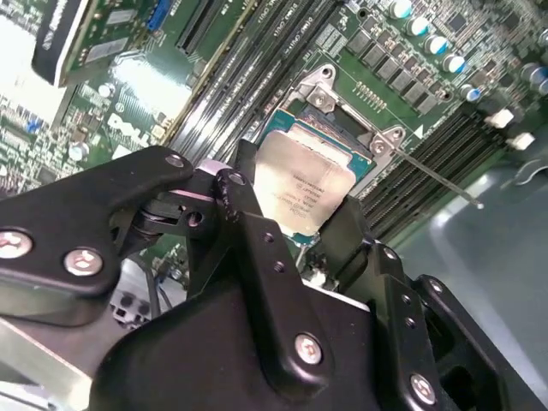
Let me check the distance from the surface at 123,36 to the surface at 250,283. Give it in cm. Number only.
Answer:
13.0
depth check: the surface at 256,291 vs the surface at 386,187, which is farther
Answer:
surface at 386,187
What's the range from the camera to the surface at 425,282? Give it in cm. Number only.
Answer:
11.6
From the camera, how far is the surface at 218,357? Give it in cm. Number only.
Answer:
6.2
